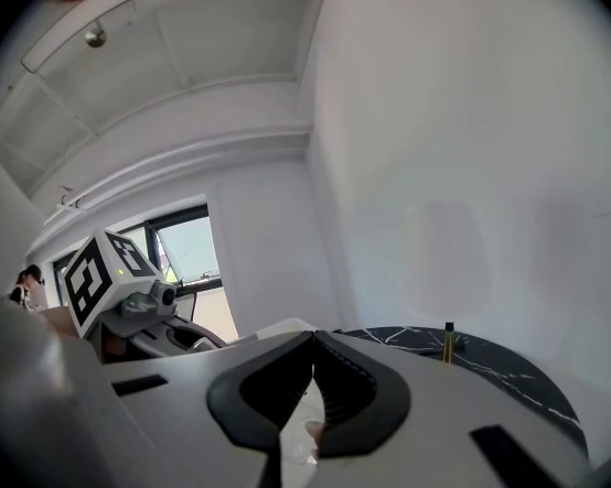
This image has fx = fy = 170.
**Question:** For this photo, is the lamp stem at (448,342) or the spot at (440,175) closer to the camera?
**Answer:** lamp stem at (448,342)

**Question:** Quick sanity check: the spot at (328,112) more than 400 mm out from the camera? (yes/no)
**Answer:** yes

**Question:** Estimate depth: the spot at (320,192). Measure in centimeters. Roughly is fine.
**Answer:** 136

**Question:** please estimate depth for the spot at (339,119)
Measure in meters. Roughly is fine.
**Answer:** 0.79

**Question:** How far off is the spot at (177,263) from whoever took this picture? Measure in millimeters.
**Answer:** 1675

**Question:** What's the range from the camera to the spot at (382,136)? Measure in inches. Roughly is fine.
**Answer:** 21

